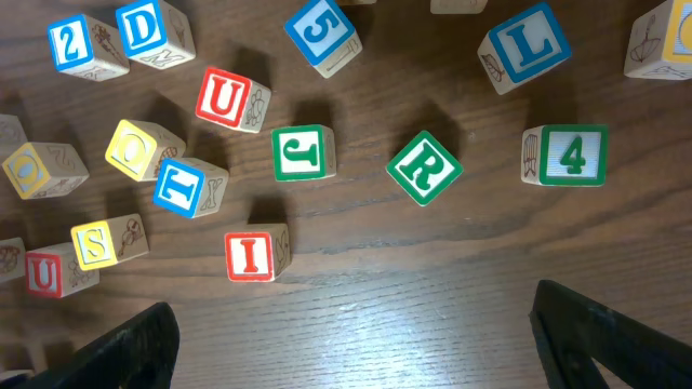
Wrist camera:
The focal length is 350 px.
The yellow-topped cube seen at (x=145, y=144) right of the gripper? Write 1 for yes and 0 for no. 0
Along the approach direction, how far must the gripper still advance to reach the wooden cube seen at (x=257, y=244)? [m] 0.103
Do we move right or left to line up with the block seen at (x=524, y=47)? right
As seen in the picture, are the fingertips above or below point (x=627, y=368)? above
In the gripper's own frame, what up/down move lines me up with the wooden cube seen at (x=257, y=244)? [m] down 0.042
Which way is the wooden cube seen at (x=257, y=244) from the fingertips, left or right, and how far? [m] left 0.050
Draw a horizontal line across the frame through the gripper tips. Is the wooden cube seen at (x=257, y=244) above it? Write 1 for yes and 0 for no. 1
